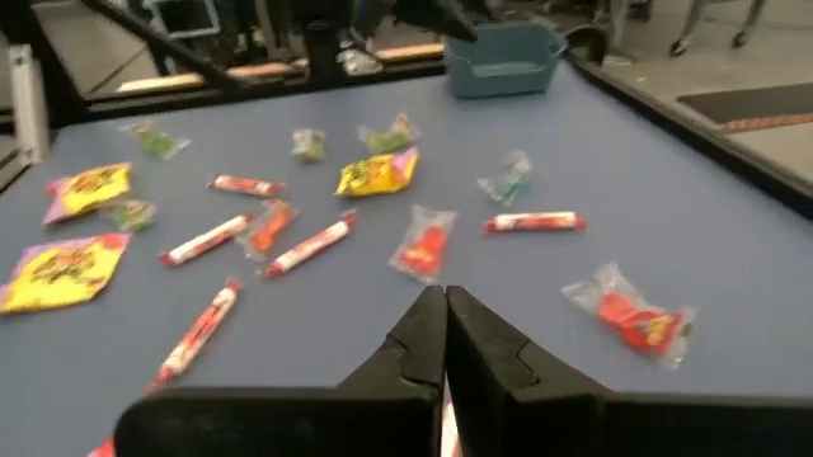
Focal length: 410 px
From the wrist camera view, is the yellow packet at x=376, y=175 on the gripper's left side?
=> yes
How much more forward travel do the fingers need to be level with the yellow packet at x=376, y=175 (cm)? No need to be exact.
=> 28 cm
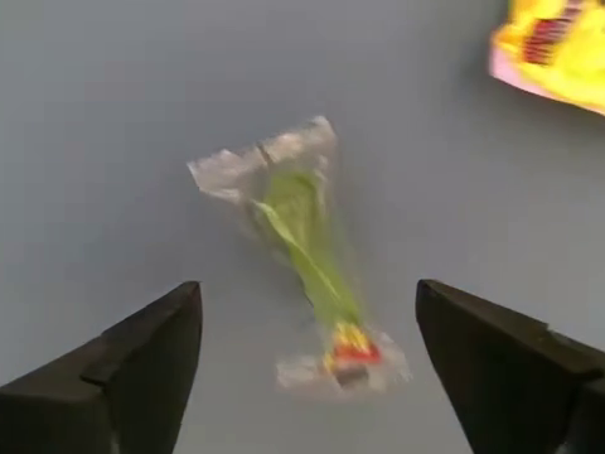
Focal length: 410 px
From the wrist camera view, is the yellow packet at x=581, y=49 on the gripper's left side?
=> no
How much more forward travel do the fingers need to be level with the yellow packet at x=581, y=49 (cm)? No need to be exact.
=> 1 cm
